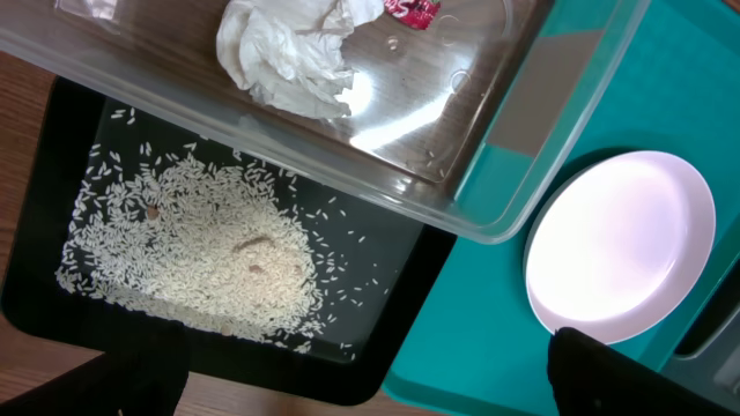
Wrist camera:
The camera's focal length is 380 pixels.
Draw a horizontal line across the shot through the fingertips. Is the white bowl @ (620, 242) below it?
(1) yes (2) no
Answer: 2
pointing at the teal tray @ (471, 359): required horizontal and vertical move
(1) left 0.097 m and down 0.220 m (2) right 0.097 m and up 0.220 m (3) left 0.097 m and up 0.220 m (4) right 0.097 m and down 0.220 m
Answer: 4
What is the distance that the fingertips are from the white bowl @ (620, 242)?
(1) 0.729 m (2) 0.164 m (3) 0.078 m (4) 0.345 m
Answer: 4
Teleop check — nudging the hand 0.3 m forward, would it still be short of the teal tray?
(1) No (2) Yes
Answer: 1
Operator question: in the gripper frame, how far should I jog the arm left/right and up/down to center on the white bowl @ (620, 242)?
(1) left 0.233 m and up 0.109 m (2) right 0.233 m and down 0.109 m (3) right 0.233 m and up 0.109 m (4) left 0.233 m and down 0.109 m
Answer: 2
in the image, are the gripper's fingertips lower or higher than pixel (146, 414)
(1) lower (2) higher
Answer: 2
